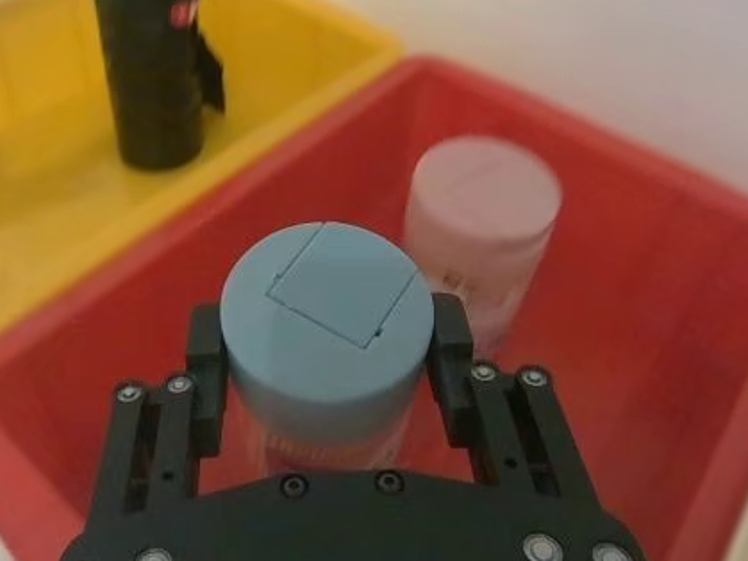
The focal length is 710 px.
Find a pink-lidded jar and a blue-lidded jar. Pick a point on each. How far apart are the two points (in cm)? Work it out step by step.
Pink-lidded jar: pixel (482, 211), depth: about 22.8 cm
Blue-lidded jar: pixel (322, 317), depth: about 16.0 cm
Gap in the image plane: about 5.8 cm
Depth gap = 22.8 - 16.0 = 6.8 cm
Distance = sqrt(gap in the image plane^2 + depth gap^2) = sqrt(5.8^2 + 6.8^2) = 8.9 cm
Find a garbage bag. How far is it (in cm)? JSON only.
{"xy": [147, 18], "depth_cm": 29.6}
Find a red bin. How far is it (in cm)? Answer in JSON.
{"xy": [657, 283], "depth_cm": 28.3}
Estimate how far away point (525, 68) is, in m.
0.37
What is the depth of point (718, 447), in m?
0.18
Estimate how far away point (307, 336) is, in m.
0.16
